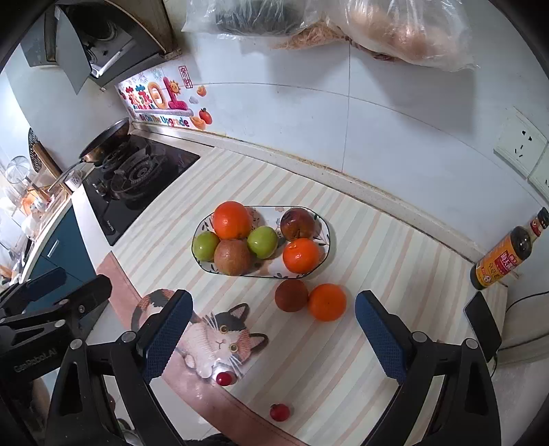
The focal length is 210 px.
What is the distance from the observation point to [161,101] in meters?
0.628

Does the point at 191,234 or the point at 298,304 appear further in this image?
the point at 191,234

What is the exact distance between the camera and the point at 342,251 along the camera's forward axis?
1.313 ft

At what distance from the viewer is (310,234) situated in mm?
382

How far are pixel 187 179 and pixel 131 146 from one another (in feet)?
1.900

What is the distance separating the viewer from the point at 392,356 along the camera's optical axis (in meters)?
0.065

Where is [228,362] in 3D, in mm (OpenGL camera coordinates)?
(-77, -225, -314)

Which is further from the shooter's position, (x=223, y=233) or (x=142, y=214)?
(x=142, y=214)

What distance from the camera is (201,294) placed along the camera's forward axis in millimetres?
390

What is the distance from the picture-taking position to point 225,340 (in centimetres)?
33.8

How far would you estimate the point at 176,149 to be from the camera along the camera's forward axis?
693 millimetres

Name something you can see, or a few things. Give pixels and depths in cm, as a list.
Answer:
- plate [327,236]: 39.0 cm

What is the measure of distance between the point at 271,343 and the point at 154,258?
33.2 cm

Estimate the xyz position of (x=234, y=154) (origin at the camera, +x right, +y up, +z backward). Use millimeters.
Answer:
(-118, 244, -613)

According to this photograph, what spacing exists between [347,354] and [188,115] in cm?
80.7

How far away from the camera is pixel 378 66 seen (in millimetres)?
214

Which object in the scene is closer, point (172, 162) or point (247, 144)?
point (247, 144)

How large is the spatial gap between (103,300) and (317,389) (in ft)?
1.069
